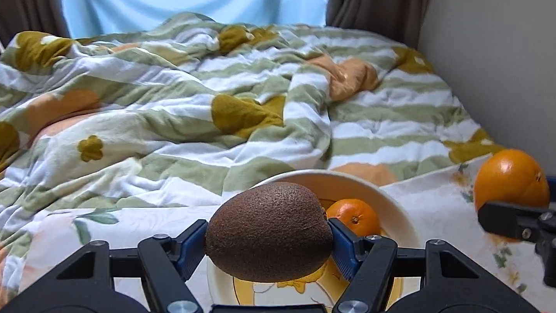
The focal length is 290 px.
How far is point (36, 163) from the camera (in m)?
0.538
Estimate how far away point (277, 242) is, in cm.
11.6
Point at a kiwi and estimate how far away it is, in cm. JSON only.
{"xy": [271, 233], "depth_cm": 11.7}
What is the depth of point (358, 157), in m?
0.596
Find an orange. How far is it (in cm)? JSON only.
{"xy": [353, 213], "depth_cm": 24.0}
